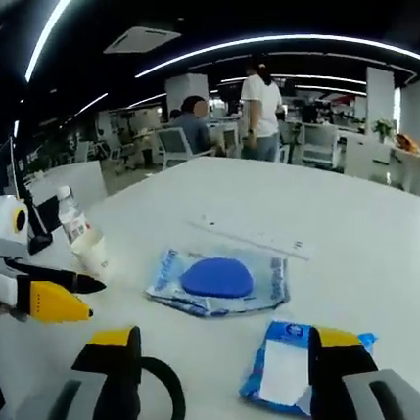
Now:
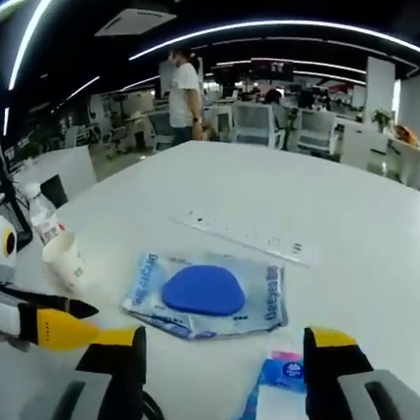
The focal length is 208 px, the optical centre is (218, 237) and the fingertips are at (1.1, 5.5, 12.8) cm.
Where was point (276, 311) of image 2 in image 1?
[280, 291]
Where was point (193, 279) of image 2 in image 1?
[208, 269]
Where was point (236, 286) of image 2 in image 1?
[246, 273]
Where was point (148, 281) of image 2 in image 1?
[168, 272]
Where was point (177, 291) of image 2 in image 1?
[195, 278]
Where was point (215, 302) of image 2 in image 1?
[228, 286]
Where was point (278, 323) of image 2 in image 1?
[281, 300]
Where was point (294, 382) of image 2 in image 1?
[295, 338]
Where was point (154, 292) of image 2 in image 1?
[174, 280]
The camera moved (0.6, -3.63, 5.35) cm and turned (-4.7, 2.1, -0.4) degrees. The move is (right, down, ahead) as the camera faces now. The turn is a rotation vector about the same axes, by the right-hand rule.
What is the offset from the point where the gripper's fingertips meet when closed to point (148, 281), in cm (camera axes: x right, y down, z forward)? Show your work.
In image 1: (168, 272)
Lens distortion: too large to triangulate
Estimated depth: about 29.0 cm
Right of the camera: about -10.4 cm
Down from the camera: about 6.5 cm
From the fingertips = (right, down, depth) - fingertips = (-10.4, 6.5, 29.0) - (1.1, 5.5, 12.8) = (-11.5, 1.0, 16.2) cm
Between the fingers? no
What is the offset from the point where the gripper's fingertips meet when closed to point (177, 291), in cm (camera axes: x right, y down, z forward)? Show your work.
In image 1: (195, 278)
Lens distortion: small
Corrected for the turn = (195, 278) rotated by (4.7, -2.1, 0.4) degrees = (187, 260)
Shift in y = 260 - 291 = -31 px
Pixels from centre = 260 - 237 = 23 px
Depth = (focal length * move down - pixels from centre * move ahead) / shift = (208 * (-3.63) - 23 * 5.35) / (-31) = (-755.04 - 123.05) / (-31) = -878.09 / (-31) = 28.3 cm
Right of the camera: about -5.8 cm
Down from the camera: about 7.6 cm
From the fingertips = (right, down, depth) - fingertips = (-5.8, 7.6, 28.3) - (1.1, 5.5, 12.8) = (-6.9, 2.1, 15.5) cm
Between the fingers? no
